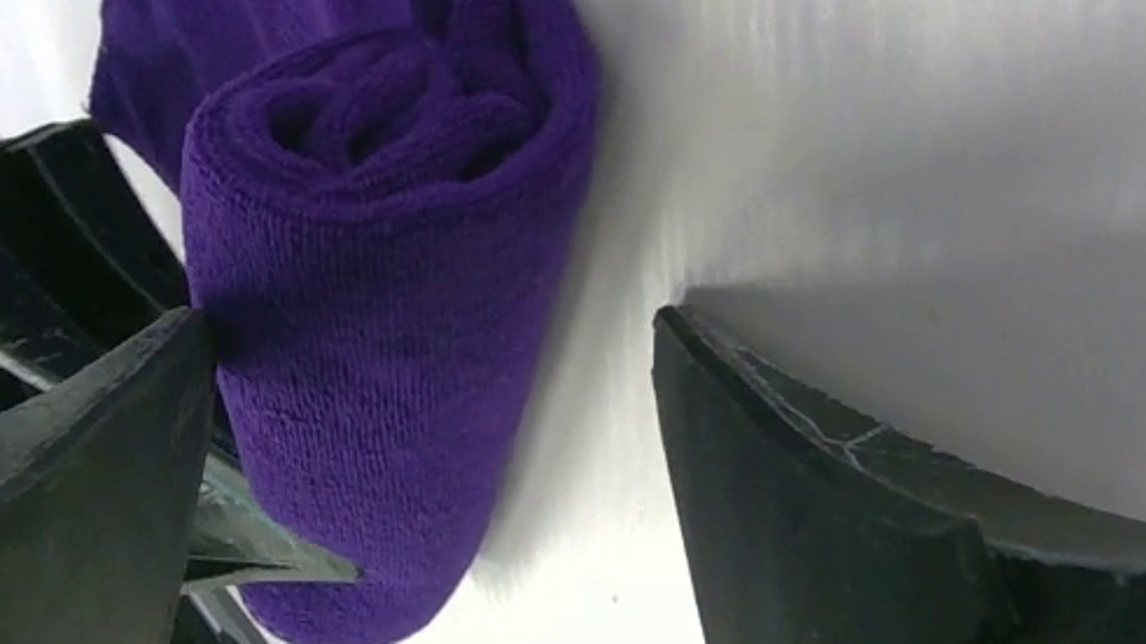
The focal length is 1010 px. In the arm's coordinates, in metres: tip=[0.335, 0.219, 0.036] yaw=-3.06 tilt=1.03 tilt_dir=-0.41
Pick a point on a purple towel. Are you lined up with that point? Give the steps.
Purple towel: pixel (348, 85)
Spot straight below the gripper: (432, 324)
Offset right in the picture ≈ -0.019 m
Offset up in the picture ≈ 0.032 m
Picture right, in the arm's axes = (cos(yaw), sin(yaw)) = (cos(-3.06), sin(-3.06)) = (-0.997, -0.082)
Picture up, in the arm's axes = (-sin(yaw), cos(yaw)) = (0.082, -0.997)
Move = offset right · picture right + offset up · picture up = -0.019 · (-0.997, -0.082) + 0.032 · (0.082, -0.997) = (0.022, -0.030) m
Goal = tip + move = (0.335, 0.219) + (0.022, -0.030) = (0.357, 0.189) m
Length of the move = √(0.022² + (-0.030)²) = 0.037 m
Lined up (within 0.02 m)? 0.037 ≥ 0.02, so no
